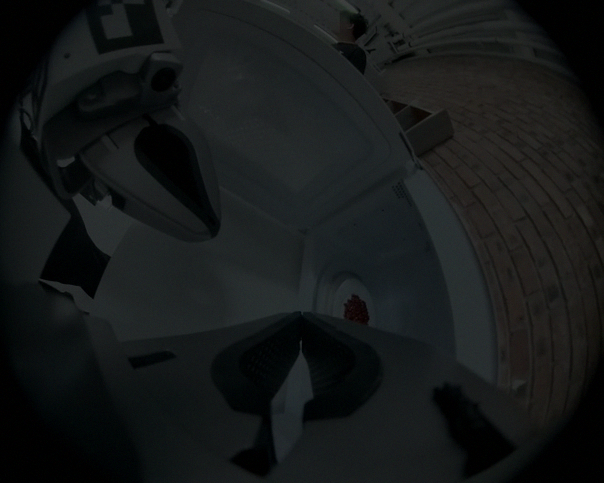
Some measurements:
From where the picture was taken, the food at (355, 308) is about 25.6 cm away.
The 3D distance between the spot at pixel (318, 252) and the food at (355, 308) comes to 13.3 cm.
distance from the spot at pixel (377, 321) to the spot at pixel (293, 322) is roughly 34.4 cm
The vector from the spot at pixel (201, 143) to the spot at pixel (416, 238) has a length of 38.9 cm.
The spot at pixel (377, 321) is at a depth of 32.7 cm.
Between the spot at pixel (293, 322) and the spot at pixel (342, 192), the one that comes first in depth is the spot at pixel (293, 322).
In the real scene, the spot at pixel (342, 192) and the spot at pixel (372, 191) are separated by 4.5 cm, point to point.
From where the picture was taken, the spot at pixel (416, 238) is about 26.9 cm away.
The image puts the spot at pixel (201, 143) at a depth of 9.0 cm.
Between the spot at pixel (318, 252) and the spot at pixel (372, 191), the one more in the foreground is the spot at pixel (372, 191).
